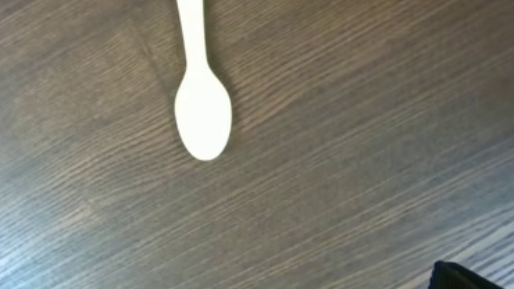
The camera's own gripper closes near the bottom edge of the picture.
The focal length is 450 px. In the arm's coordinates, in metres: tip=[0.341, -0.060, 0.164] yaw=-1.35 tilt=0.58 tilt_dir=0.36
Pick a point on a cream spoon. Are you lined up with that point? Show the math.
Cream spoon: pixel (202, 117)
Where the gripper would land: (233, 216)
Gap right in the image ≈ -0.019 m
Gap up in the image ≈ 0.059 m
Image right, in the arm's axes = (cos(yaw), sin(yaw)) = (cos(-1.35), sin(-1.35)) = (0.219, -0.976)
Image up, in the arm's axes = (-sin(yaw), cos(yaw)) = (0.976, 0.219)
Move = gap right * image right + gap up * image up = -0.019 * (0.219, -0.976) + 0.059 * (0.976, 0.219) = (0.053, 0.031) m
Goal = tip + move = (0.341, -0.060) + (0.053, 0.031) = (0.394, -0.029) m
Length of the move = sqrt(0.053^2 + 0.031^2) = 0.061 m
Lined up (within 0.02 m)? 0.061 >= 0.02, so no
